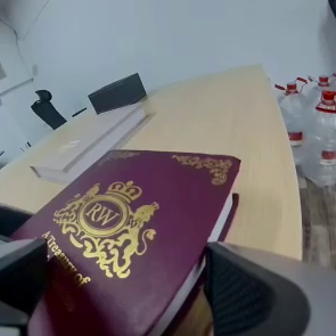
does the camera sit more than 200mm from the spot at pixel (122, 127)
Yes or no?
yes
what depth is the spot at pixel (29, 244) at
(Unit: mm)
58mm
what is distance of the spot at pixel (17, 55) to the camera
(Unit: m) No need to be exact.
1.73m
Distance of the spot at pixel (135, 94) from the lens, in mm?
602mm
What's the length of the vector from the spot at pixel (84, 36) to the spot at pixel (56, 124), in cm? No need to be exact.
110cm
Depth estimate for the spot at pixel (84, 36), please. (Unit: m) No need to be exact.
1.42m
